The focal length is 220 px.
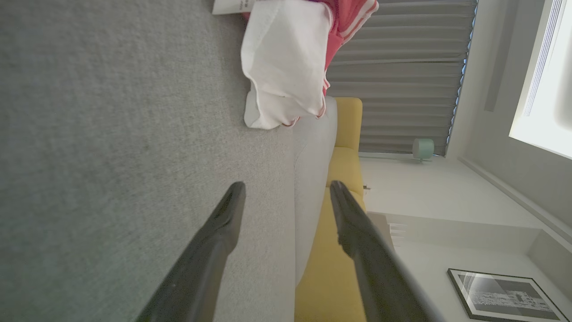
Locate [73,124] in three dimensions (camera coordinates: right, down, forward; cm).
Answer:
(-7.7, -1.7, 7.6)

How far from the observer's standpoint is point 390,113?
11.345 ft

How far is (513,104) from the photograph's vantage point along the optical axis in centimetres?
243.8

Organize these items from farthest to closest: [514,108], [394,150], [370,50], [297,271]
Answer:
[394,150] > [370,50] > [514,108] > [297,271]

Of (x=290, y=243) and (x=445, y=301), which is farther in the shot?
(x=445, y=301)

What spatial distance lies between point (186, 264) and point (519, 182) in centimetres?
338.8

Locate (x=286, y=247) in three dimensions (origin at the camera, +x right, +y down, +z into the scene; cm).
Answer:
(0.0, 12.0, 34.7)

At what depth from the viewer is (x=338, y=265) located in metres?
1.033

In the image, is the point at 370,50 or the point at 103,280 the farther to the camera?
the point at 370,50

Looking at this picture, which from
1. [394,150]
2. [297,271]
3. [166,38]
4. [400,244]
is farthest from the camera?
[394,150]

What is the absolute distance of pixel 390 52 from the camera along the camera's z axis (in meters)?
3.144

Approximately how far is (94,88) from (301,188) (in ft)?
2.068

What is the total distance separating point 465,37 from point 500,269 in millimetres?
2976

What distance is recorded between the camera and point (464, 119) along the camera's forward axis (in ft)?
10.490

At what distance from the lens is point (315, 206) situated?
91.2cm

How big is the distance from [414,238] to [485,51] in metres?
2.825

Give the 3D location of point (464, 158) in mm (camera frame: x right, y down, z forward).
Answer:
(2756, -198, 3312)

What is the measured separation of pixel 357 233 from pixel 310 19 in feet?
0.573

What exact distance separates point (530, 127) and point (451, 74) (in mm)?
1337

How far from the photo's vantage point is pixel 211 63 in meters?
0.141

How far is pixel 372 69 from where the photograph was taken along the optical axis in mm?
3289

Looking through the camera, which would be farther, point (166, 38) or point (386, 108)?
point (386, 108)

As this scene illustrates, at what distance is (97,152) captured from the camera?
85 millimetres
